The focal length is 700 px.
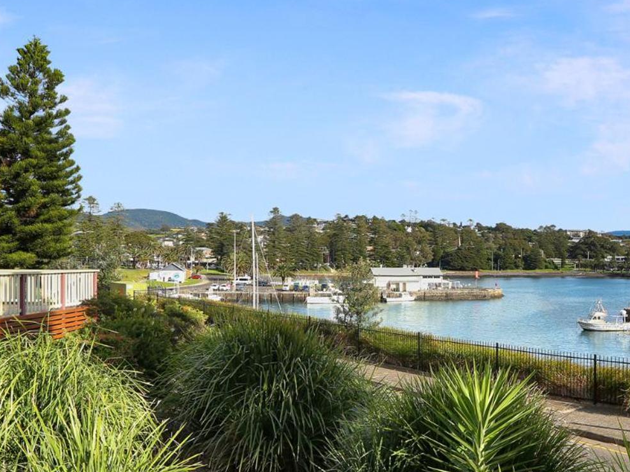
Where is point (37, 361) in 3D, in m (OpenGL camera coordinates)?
(-2.12, -0.98, -5.71)

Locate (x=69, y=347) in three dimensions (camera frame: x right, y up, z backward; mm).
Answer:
(-2016, -934, -6136)

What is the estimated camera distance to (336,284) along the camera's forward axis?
30.9 meters

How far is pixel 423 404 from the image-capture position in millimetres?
5769

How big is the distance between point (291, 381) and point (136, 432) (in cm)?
275

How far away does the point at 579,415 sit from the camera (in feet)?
44.7

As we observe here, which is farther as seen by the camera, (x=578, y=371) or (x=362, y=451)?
(x=578, y=371)

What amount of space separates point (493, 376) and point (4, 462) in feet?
13.0

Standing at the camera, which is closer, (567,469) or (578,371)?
(567,469)

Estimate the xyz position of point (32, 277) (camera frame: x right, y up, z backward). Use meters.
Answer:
(-5.39, -0.81, -14.35)

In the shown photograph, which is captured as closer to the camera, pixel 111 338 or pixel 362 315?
pixel 111 338

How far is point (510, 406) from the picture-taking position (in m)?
5.27

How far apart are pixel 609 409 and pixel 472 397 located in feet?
36.0

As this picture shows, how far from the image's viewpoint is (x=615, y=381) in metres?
15.0

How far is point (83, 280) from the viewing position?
17.0m

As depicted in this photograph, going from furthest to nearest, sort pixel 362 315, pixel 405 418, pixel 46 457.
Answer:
pixel 362 315 → pixel 405 418 → pixel 46 457

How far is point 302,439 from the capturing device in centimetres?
729

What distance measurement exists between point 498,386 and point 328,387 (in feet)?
9.07

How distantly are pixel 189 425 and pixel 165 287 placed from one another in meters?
51.5

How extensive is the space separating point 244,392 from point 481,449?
3.42 m

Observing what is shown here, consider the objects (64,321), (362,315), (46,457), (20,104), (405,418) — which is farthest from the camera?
(20,104)

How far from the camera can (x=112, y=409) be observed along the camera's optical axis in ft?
17.8

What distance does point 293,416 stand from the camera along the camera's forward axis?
24.3 feet
